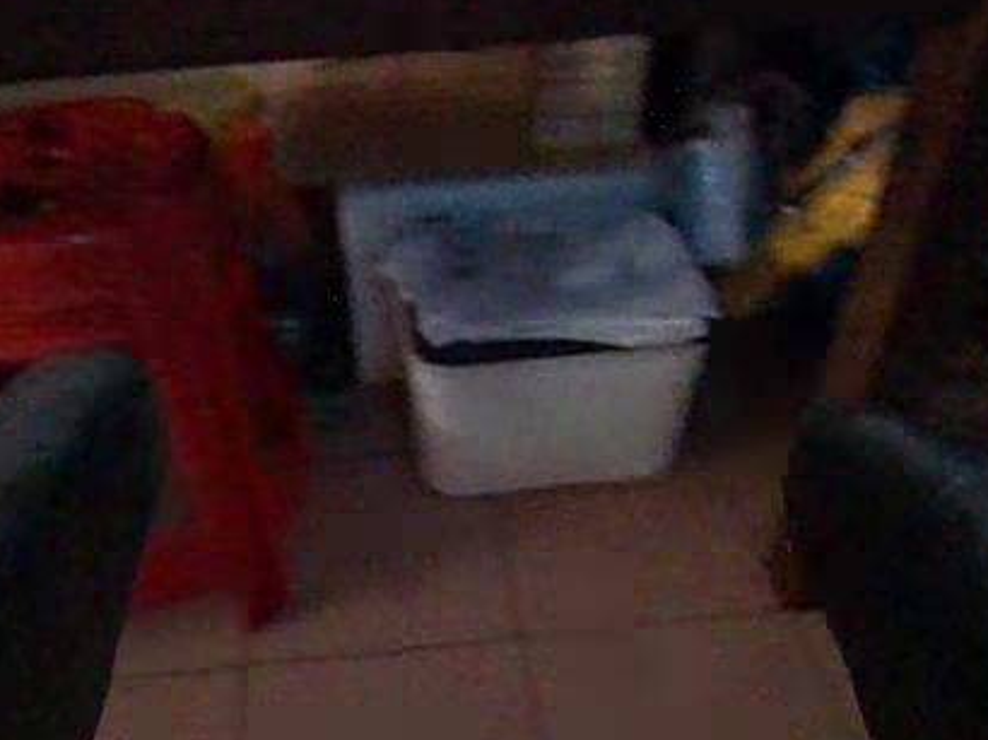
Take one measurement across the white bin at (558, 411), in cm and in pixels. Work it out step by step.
Physical size ≈ 29.7 cm
Opposite edges: (416, 423), (690, 400)
Size in the image = sqrt((690 - 416)^2 + (423 - 400)^2) = 275 px
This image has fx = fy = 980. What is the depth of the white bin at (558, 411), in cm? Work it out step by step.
Distance from the camera = focal length * physical size / size in the image = 980 * 29.7 / 275 = 105.8 cm
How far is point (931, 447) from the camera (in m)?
0.084
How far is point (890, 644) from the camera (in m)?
0.083
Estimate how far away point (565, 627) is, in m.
1.001
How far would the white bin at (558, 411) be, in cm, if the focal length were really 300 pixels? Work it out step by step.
Distance from the camera = focal length * physical size / size in the image = 300 * 29.7 / 275 = 32.4 cm
